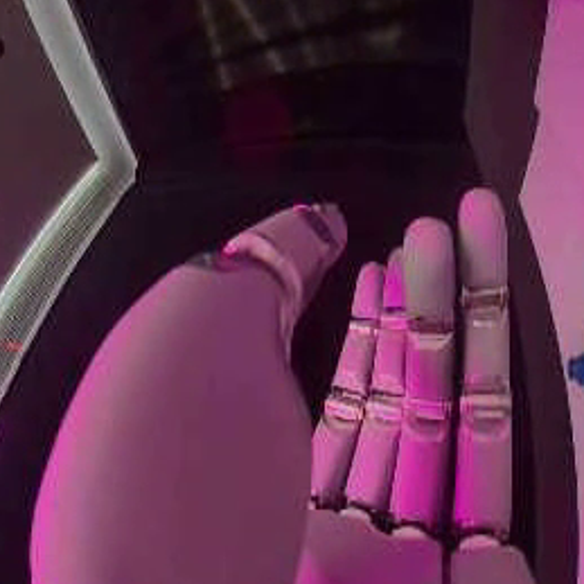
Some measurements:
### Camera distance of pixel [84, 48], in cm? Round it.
~113 cm.

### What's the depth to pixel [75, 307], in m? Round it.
~1.06 m.

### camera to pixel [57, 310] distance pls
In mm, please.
~1088 mm.

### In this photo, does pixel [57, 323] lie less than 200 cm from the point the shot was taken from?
Yes.

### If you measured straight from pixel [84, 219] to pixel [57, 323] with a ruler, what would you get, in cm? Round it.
~43 cm.

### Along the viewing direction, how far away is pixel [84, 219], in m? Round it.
~1.24 m.

